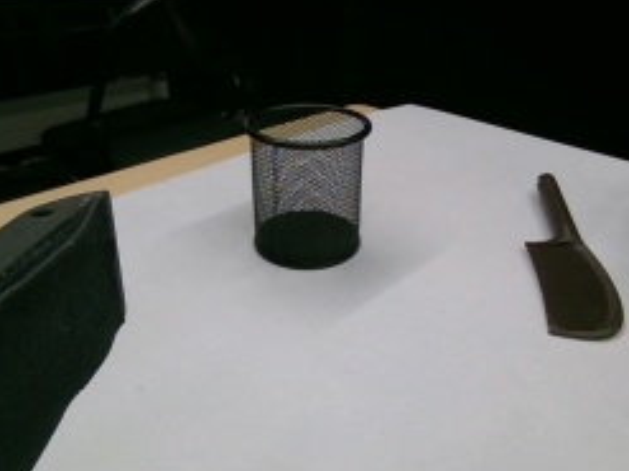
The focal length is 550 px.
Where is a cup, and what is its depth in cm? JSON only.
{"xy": [324, 227], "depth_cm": 39.2}
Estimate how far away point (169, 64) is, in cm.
112.6
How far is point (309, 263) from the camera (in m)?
0.401
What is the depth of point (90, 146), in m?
1.101
